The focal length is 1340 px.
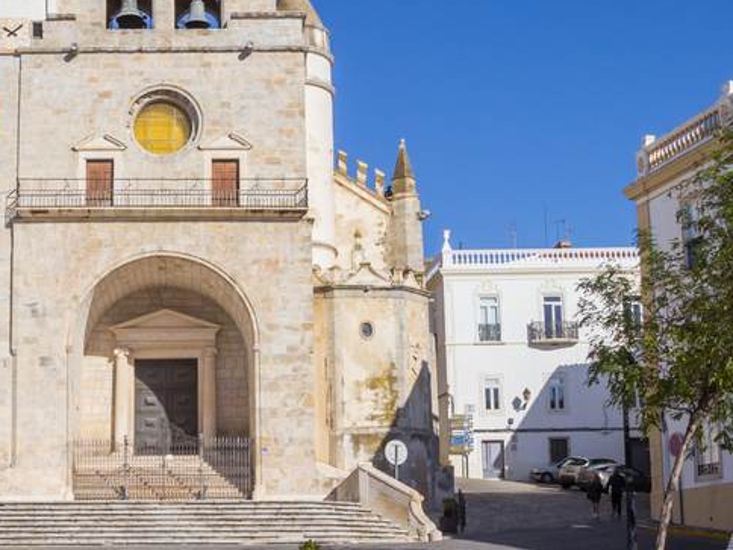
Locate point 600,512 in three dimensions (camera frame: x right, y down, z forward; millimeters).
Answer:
(5264, 5442, 31295)

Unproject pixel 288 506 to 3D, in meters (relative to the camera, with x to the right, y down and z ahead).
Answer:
(-1.64, 4.87, 27.96)

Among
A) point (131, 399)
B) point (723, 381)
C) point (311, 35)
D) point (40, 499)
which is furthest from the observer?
point (311, 35)

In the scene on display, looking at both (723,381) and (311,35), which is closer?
(723,381)

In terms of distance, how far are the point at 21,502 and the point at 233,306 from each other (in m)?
7.45

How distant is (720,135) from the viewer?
17.1 metres

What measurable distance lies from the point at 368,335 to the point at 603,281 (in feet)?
60.9

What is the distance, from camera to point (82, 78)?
33930 millimetres

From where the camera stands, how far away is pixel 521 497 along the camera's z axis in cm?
3745

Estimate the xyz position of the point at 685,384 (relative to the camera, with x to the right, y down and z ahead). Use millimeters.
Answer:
(3870, 1358, 17107)

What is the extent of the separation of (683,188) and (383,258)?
13.8 m

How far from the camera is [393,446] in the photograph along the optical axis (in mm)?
30506

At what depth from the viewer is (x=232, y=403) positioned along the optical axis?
114 ft

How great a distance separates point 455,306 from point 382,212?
908 cm

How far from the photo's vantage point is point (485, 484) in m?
44.2

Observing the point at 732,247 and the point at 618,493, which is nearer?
the point at 732,247

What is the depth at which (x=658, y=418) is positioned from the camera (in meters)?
17.6

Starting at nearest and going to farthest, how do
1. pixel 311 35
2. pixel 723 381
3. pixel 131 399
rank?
pixel 723 381, pixel 131 399, pixel 311 35

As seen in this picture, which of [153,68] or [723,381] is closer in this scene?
[723,381]

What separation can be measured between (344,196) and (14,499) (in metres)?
15.6

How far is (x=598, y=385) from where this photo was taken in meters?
47.8

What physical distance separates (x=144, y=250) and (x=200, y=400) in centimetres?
488

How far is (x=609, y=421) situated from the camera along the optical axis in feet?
163
